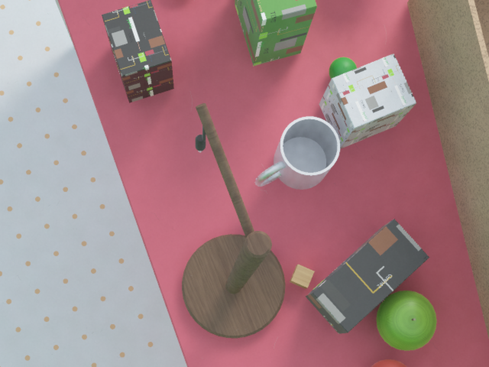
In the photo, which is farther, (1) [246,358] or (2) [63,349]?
(2) [63,349]

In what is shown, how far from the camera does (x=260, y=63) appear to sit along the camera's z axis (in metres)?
1.237

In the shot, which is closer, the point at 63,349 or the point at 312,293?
the point at 312,293

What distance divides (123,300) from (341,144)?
783 mm

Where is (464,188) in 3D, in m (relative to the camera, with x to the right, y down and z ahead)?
(0.270, 0.006, 1.171)

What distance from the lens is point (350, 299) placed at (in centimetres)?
111.7

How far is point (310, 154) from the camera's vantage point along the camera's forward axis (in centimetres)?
121.7

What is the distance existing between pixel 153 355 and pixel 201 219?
2.294 feet

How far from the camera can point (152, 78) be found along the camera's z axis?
1.149 metres

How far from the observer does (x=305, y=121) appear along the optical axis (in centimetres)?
113.8

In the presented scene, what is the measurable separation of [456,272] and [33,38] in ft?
3.528

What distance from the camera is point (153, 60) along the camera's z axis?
3.627 ft

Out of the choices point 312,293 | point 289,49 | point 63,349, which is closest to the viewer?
point 312,293

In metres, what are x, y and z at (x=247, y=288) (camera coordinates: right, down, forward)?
(0.004, 0.129, 1.174)

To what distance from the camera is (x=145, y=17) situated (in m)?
1.114

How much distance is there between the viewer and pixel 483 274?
3.822 ft

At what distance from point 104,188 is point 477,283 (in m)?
0.896
